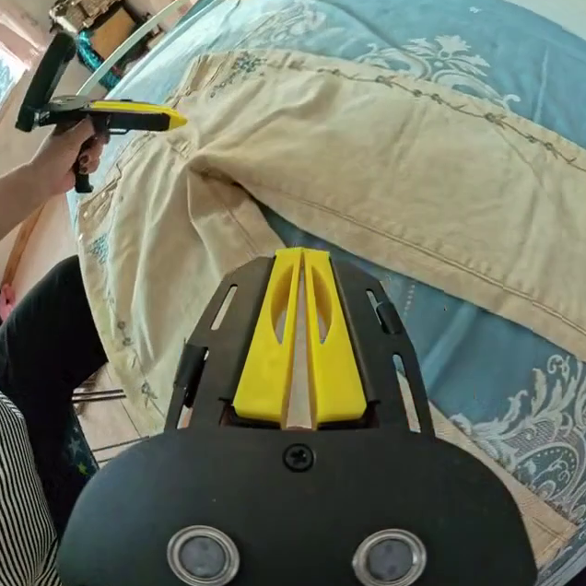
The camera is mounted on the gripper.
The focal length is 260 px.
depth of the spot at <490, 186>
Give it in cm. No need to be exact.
around 18 cm

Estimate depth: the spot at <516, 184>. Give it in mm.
around 169 mm

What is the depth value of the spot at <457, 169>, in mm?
around 192 mm

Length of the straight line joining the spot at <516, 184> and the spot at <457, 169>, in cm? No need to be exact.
around 6 cm

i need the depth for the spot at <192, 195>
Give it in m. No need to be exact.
around 0.26 m

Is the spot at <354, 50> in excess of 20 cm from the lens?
yes

